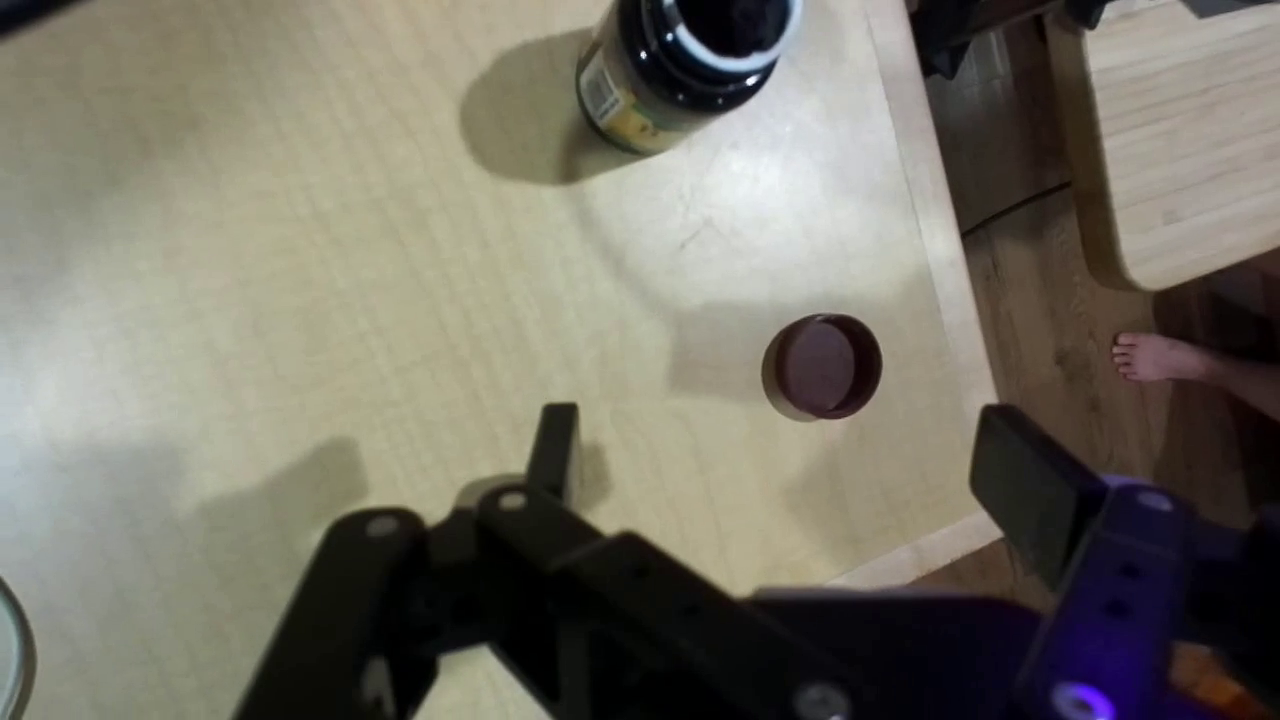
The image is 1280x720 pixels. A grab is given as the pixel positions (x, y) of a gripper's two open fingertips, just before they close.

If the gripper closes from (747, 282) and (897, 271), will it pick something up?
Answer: No

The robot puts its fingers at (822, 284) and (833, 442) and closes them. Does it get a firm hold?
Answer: Yes

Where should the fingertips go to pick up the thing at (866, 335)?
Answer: [[806, 442], [840, 285]]

